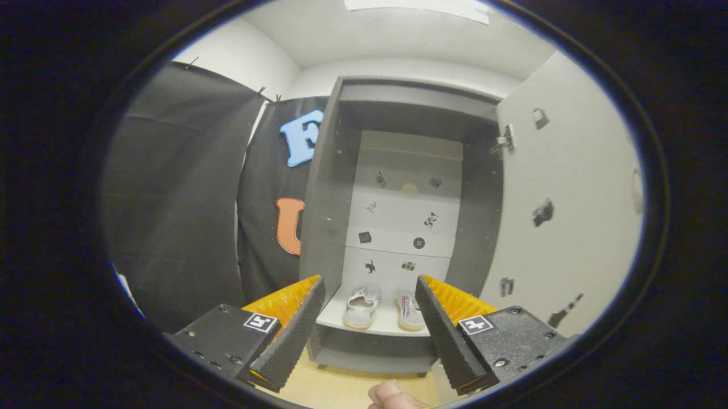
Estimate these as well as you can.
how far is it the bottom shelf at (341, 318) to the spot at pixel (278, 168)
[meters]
about 0.810 m
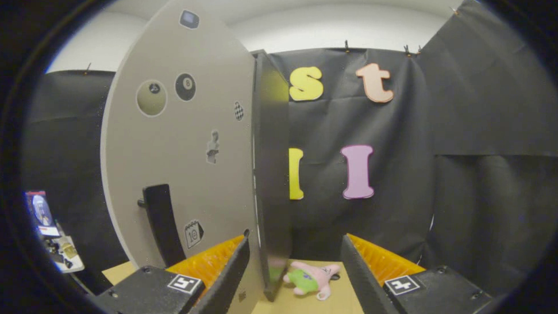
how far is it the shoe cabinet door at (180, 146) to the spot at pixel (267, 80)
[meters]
about 0.373 m
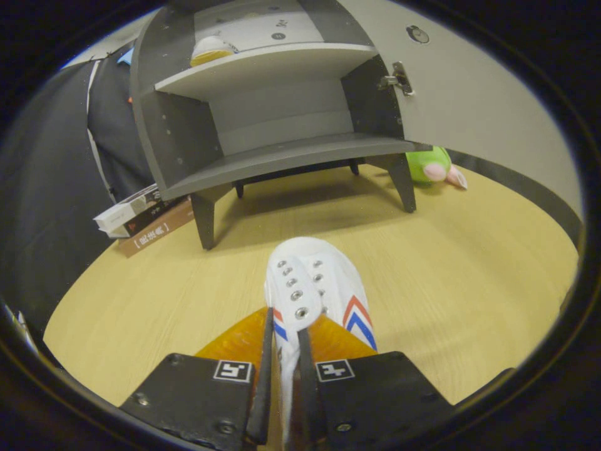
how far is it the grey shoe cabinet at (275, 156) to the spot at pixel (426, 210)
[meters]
about 0.268 m
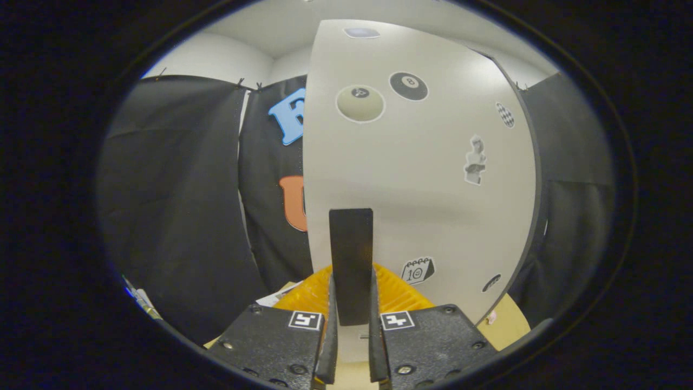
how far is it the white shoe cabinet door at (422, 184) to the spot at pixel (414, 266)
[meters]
about 0.104 m
